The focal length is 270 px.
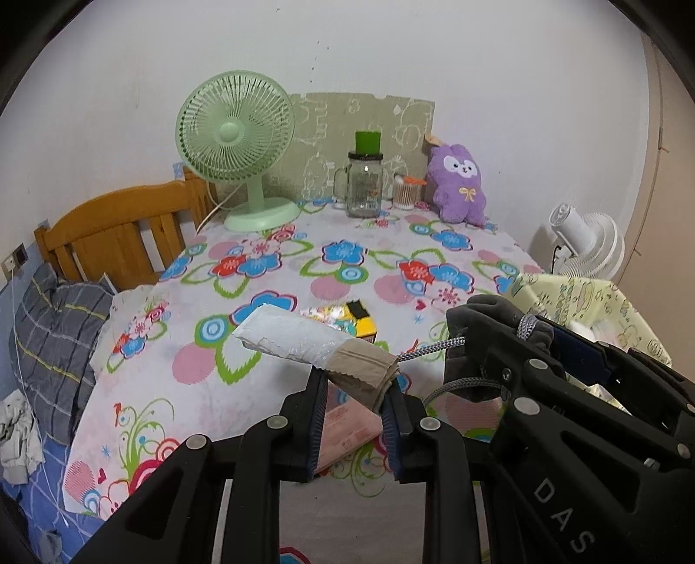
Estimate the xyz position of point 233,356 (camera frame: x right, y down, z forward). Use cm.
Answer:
(-12.7, 5.7, 26.5)

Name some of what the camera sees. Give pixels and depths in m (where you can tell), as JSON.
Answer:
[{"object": "pink packet", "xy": [348, 427], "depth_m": 0.202}, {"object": "wooden headboard", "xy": [117, 234]}]

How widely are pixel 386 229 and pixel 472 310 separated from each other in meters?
0.42

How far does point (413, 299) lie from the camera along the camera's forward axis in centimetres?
34.5

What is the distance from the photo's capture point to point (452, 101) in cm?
49.9

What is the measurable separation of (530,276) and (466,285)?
158 mm

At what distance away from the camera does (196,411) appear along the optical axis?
0.21m

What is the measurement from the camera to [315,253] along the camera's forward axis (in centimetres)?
43.3

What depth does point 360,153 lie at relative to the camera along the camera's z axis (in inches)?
18.77

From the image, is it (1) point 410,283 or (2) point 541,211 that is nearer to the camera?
(1) point 410,283

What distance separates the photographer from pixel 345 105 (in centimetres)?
50.8

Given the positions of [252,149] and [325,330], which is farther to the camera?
[252,149]

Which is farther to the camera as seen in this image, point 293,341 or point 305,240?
point 305,240

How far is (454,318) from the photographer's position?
4.98 inches

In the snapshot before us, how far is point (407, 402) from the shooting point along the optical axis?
3.65 inches

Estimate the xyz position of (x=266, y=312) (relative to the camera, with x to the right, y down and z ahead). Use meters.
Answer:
(-0.046, 0.005, 0.140)

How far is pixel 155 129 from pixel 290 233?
52.3 cm

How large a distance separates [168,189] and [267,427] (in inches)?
29.10
